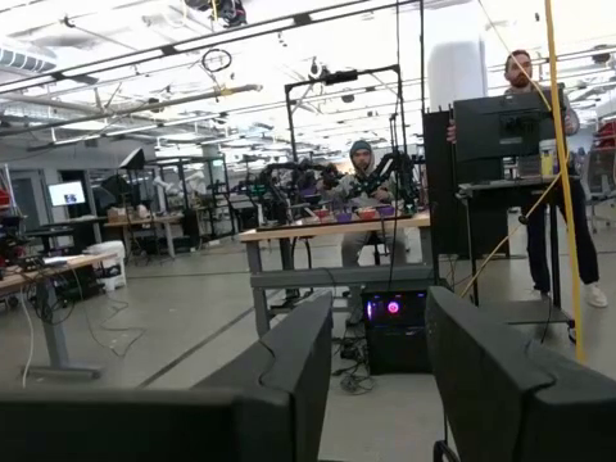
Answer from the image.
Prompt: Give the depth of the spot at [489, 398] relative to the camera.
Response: The depth is 6.8 centimetres.

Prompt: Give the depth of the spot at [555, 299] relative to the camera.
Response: The depth is 244.7 centimetres.

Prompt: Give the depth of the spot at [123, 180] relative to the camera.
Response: The depth is 549.0 centimetres.

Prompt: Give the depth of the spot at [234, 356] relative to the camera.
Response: The depth is 282.4 centimetres.

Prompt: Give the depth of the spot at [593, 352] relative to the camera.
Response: The depth is 207.3 centimetres.

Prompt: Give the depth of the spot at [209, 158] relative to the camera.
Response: The depth is 553.9 centimetres.

